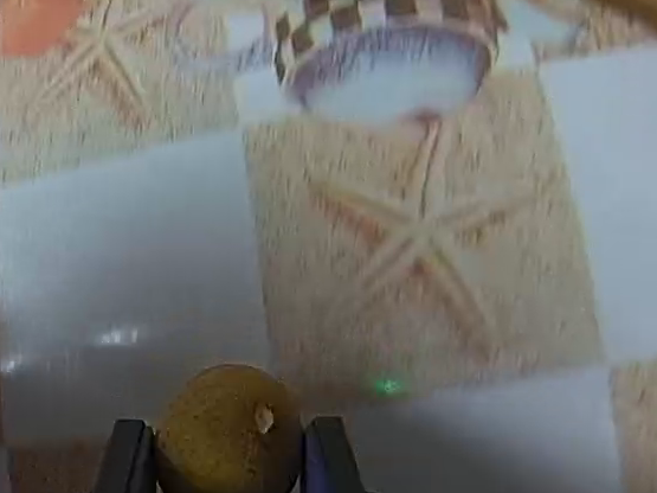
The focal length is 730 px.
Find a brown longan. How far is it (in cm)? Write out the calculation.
Position in the image: (225, 445)
Endpoints: (155, 445), (301, 445)
Apparent span = 301 - 155 = 146 px
Physical span: about 2.3 cm
Depth = focal length * physical span / apparent span = 730 * 2.3 / 146 = 11.5 cm
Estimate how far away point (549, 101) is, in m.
0.14
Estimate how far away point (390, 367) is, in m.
0.14
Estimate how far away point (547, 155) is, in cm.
13.7
